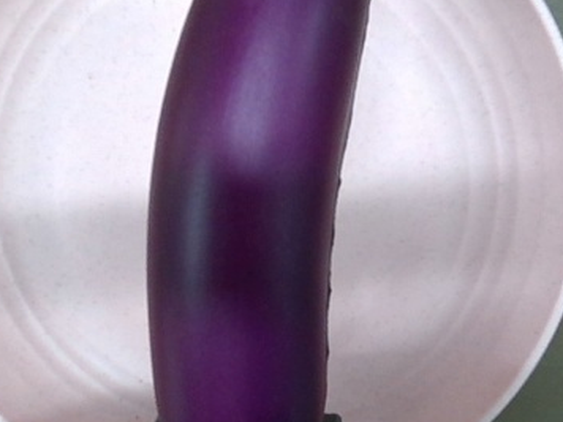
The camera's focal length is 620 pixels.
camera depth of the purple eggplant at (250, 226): 4 inches
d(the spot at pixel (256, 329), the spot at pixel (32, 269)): 4 inches
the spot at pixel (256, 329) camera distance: 4 inches
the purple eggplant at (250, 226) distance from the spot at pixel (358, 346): 4 inches
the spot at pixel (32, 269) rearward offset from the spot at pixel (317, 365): 3 inches
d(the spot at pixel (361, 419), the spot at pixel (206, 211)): 4 inches
